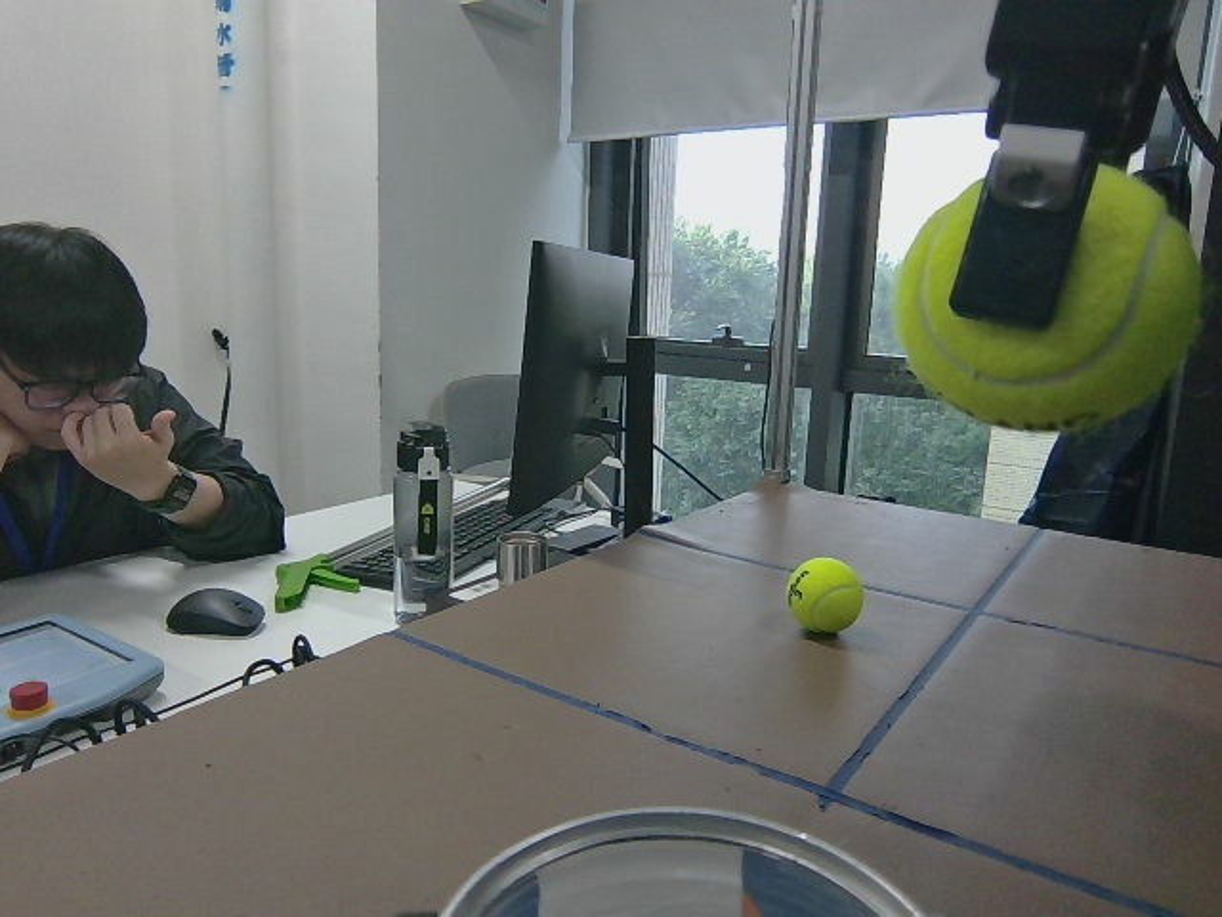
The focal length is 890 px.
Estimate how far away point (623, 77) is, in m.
2.736
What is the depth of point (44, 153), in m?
2.222
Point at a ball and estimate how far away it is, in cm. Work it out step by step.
Location: (825, 593)
Edges: (787, 596), (863, 596)
Apparent size = 863 - 787 = 76 px
Actual size: about 6.6 cm
Distance = focal length * actual size / apparent size = 890 * 6.6 / 76 = 77.3 cm
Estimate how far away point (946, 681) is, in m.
0.713
